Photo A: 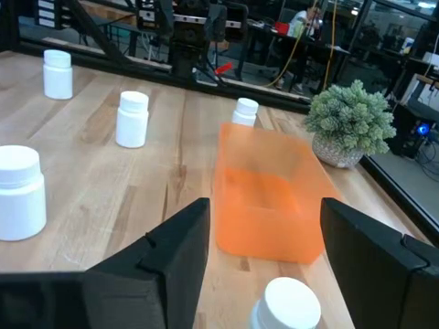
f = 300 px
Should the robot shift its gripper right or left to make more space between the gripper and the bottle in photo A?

Right.

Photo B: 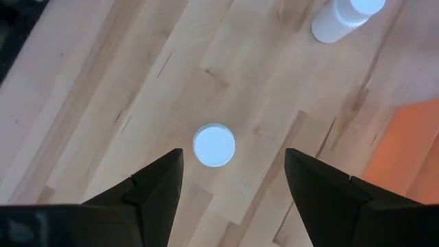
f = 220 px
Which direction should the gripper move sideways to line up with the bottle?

Right.

